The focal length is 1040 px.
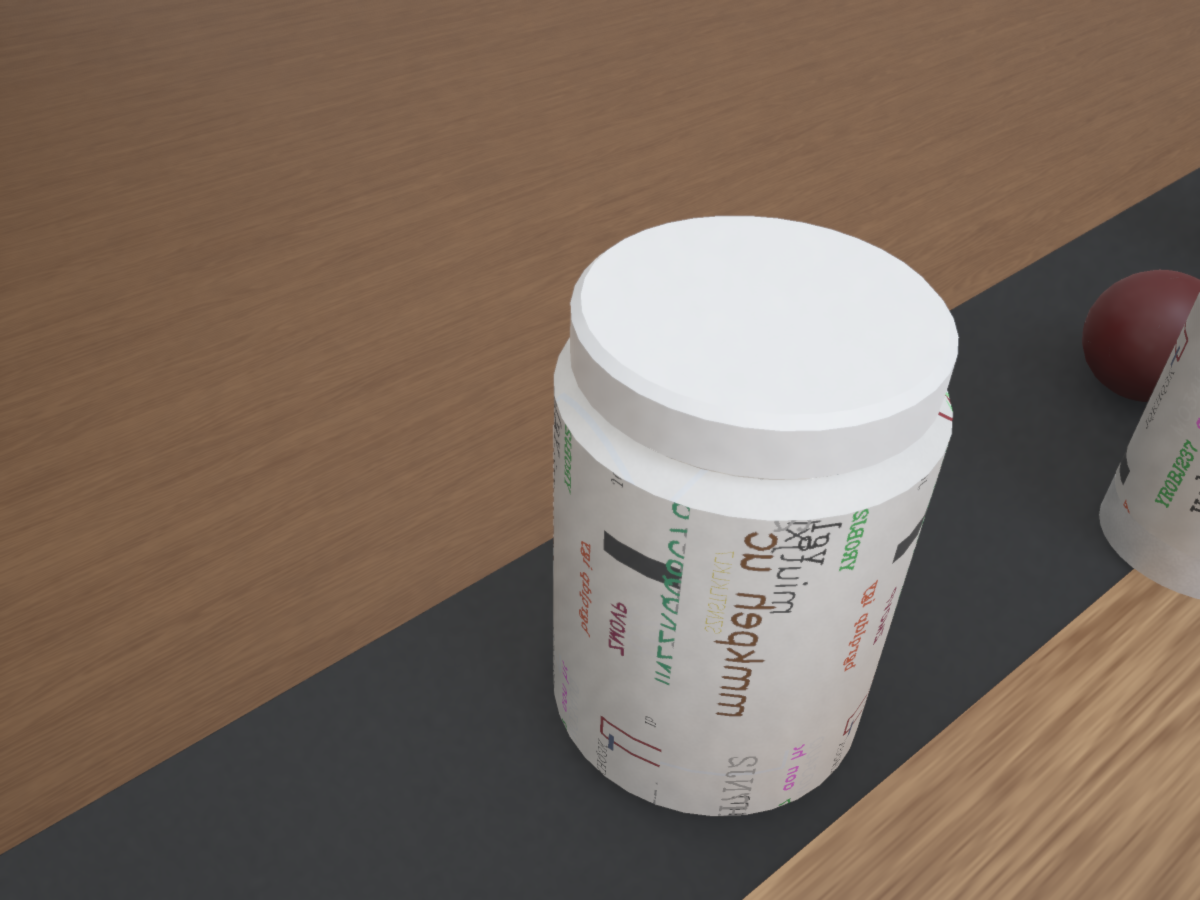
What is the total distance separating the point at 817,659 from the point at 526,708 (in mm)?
94

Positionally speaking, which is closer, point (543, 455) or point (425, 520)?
point (425, 520)

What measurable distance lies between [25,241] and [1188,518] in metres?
1.780

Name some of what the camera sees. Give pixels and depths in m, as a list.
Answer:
- jar (737, 501): 0.186 m

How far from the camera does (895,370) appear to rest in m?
0.188

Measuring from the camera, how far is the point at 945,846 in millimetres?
250

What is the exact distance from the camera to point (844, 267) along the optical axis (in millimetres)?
216

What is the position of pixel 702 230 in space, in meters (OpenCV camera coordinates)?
(0.022, -0.048, 0.226)

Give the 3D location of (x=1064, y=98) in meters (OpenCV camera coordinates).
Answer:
(1.018, -0.770, 2.271)

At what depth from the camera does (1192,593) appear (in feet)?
1.031

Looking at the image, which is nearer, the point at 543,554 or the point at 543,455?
the point at 543,554

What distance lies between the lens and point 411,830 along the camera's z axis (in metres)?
0.250

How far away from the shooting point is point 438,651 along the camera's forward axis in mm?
292

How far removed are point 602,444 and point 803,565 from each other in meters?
0.044

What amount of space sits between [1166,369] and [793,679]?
169 millimetres

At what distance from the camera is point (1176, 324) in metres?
0.360

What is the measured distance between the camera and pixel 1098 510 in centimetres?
34.6

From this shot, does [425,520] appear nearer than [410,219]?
Yes
